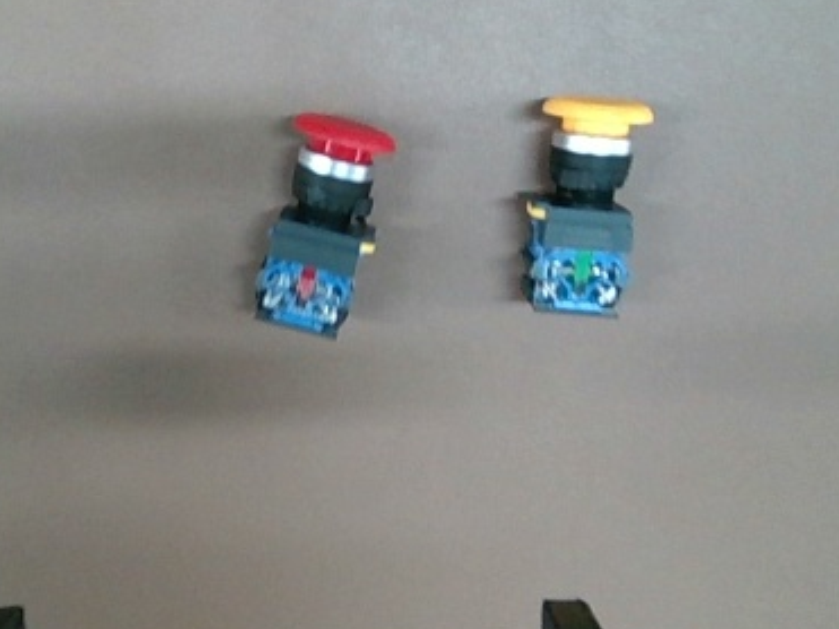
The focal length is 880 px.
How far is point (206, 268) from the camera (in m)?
0.351
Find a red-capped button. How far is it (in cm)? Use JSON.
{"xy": [344, 139], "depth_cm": 30.7}
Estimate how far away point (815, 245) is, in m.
0.344
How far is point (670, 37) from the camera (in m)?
0.326
